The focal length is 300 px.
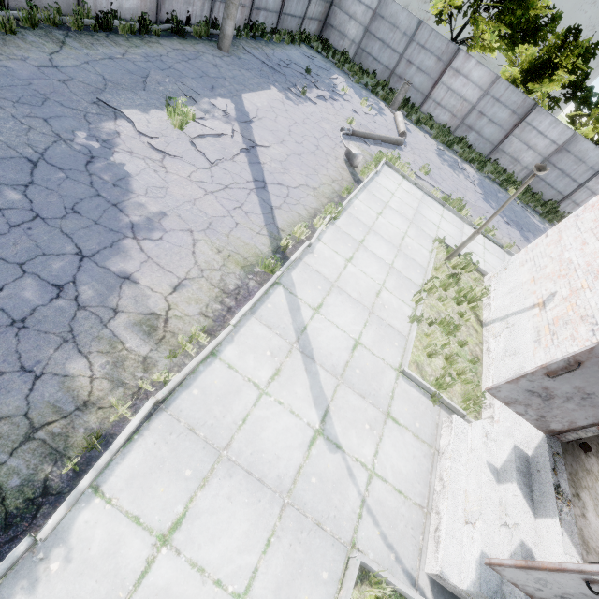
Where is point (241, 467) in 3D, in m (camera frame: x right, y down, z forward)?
(-0.74, 2.13, 3.79)

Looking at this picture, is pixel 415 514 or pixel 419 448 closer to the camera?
pixel 415 514

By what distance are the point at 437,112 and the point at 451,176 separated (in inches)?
351

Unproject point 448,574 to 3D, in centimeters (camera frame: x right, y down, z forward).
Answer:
(189, 349, 380)

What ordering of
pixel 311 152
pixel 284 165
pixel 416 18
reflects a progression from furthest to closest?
pixel 416 18 → pixel 311 152 → pixel 284 165

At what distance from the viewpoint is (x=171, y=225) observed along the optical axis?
5617 millimetres

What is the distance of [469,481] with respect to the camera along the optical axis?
465 cm

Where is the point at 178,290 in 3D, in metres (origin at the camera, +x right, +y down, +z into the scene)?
(-1.97, -0.14, 4.88)

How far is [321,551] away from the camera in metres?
3.63

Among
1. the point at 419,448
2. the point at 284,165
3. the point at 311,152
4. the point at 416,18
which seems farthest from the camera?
the point at 416,18

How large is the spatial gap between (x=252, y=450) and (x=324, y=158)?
9202 millimetres

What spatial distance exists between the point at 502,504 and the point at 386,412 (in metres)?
1.94

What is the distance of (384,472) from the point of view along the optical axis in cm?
455

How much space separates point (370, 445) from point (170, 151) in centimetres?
728

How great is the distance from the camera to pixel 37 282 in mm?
4059

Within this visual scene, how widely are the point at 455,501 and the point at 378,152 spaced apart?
12.4 meters

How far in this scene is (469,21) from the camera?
19.5m

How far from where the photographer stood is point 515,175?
20766 millimetres

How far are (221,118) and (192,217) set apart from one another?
459 cm

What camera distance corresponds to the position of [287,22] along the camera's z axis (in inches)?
674

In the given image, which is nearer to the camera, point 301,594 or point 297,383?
point 301,594

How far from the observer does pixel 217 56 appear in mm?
11328

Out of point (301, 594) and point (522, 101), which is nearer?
point (301, 594)
